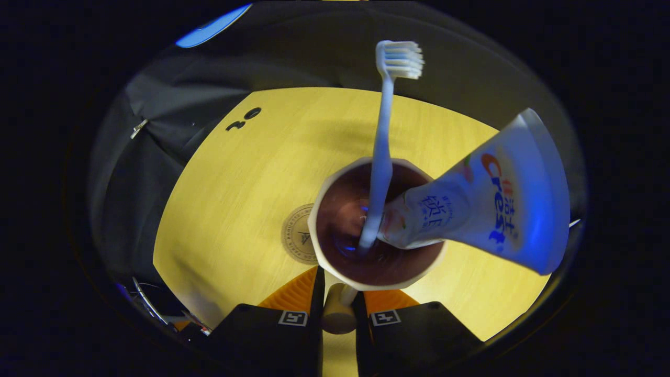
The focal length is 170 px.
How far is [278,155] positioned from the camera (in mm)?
297

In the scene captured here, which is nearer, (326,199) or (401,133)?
(326,199)

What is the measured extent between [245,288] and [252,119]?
0.44 metres

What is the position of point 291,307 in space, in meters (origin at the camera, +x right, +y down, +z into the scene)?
(-0.025, 0.074, 0.075)

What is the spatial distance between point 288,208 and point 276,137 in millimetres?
181

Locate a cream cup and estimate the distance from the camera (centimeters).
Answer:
[335,180], 9.7 centimeters

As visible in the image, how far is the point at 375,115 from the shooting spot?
0.30 m

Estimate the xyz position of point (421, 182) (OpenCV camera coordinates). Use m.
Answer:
(0.053, -0.008, 0.093)

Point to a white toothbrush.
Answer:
[384,131]

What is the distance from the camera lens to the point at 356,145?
0.28 metres

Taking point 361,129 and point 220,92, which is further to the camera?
point 220,92

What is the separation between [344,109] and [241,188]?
278 mm

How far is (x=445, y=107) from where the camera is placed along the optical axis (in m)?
0.28

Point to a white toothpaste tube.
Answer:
(487, 204)

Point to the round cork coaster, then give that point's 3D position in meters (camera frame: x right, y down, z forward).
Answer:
(297, 234), at (-0.053, 0.065, 0.231)

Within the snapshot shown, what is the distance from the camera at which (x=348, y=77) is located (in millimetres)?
307

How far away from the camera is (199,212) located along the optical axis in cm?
27.9

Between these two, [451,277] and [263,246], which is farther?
[263,246]

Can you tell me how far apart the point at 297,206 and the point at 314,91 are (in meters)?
0.36

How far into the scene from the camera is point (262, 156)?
11.94 inches

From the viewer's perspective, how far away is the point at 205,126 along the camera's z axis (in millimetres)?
518
